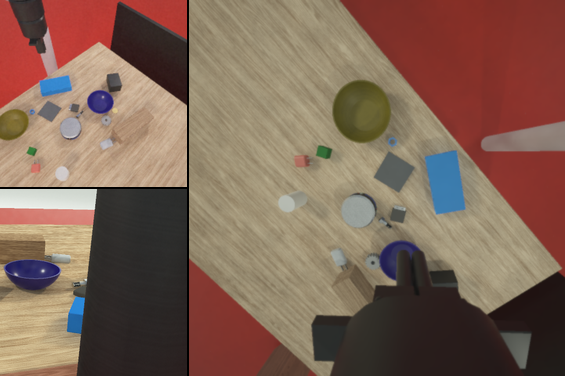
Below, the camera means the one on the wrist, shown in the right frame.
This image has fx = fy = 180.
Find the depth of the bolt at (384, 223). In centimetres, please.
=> The depth is 46.0 cm.
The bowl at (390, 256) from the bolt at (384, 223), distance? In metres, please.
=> Approximately 0.099 m.
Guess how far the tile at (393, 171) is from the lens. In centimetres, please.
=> Roughly 43.9 cm.
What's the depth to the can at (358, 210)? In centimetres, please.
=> Somewhere near 44.2 cm.
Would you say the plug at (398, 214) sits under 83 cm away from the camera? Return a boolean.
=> True
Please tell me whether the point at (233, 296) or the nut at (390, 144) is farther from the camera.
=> The farther one is the point at (233, 296).
